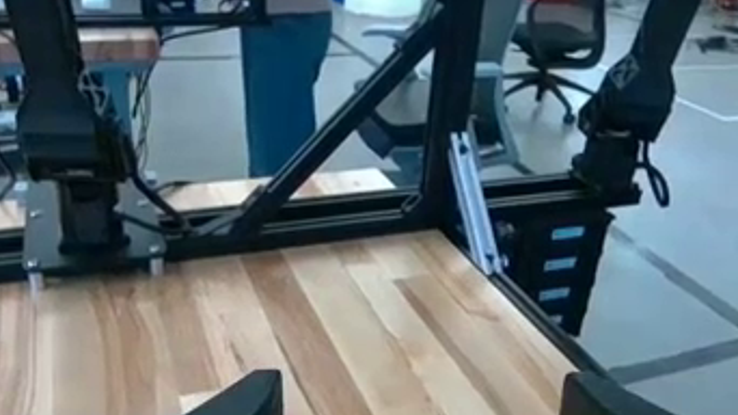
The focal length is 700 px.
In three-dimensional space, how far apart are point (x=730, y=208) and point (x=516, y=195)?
288.2 centimetres
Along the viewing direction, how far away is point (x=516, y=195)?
85.0 centimetres
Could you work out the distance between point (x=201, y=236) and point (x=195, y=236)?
0.6 centimetres
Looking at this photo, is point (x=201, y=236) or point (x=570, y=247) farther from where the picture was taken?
point (x=570, y=247)
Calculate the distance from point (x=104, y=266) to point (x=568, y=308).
57.9 centimetres
